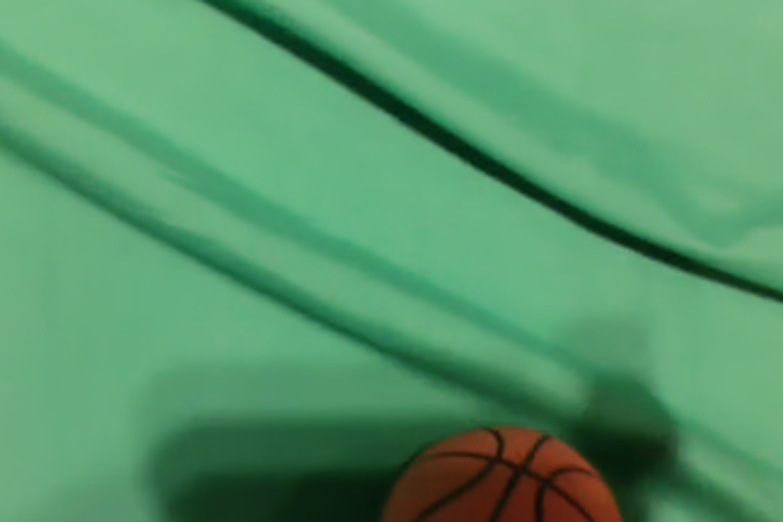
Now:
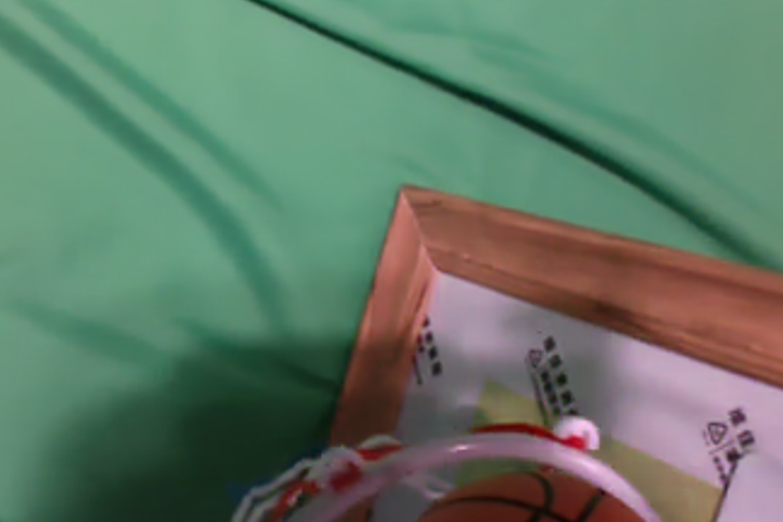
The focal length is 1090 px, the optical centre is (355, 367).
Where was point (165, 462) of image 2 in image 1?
out of view
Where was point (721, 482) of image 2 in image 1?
out of view
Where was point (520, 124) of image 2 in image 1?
out of view
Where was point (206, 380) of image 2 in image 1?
out of view
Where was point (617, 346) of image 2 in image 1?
out of view
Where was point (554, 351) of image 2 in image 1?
out of view
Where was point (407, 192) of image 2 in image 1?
out of view
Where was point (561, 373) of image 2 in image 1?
out of view
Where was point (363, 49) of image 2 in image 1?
out of view
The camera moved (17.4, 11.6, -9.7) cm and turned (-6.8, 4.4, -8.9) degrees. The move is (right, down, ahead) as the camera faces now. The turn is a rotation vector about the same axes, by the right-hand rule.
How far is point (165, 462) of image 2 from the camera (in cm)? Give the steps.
In image 1: out of view, so can't triangulate
Depth ≈ 45.1 cm
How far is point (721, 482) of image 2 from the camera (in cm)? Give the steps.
In image 1: out of view, so can't triangulate
Depth ≈ 31.3 cm
